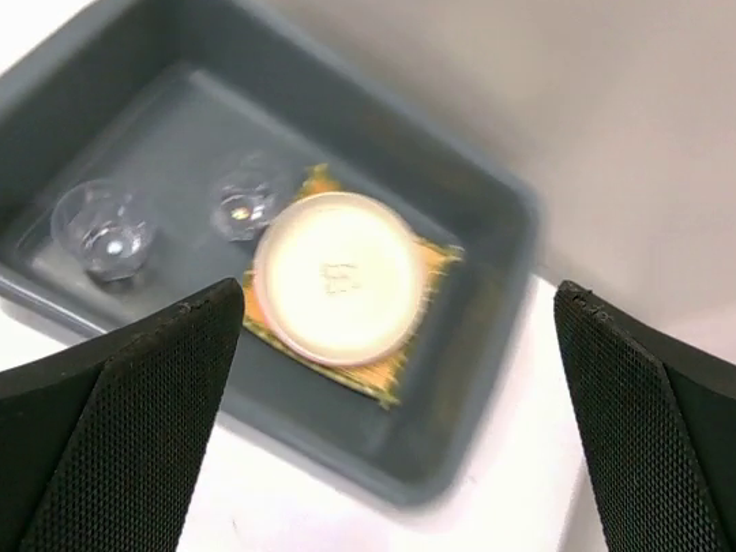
How far apart are the fingertips and the bin seen at (440,451)? Give it in mm.
395 millimeters
